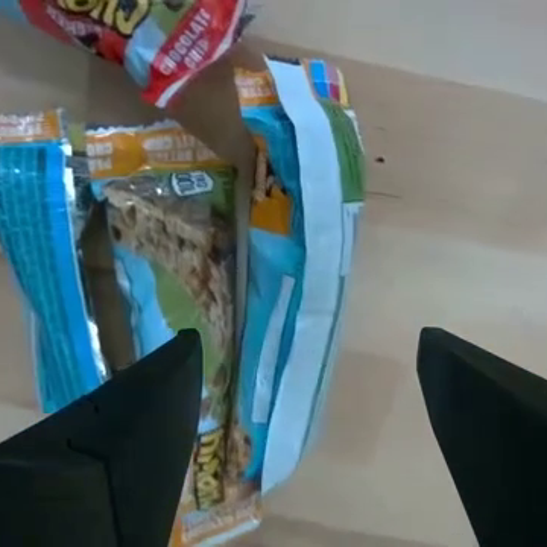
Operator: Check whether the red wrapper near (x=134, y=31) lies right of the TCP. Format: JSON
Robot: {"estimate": false}
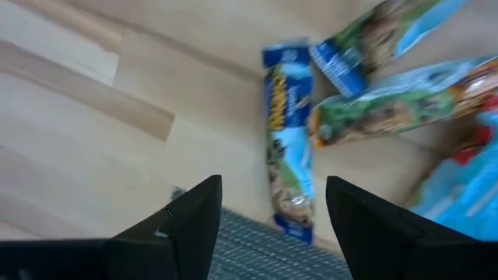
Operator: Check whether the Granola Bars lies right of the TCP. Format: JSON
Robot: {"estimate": true}
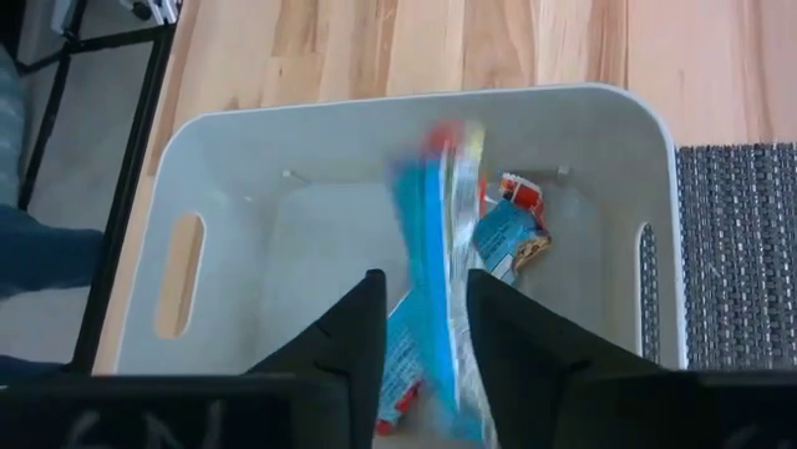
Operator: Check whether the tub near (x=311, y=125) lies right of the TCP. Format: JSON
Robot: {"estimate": false}
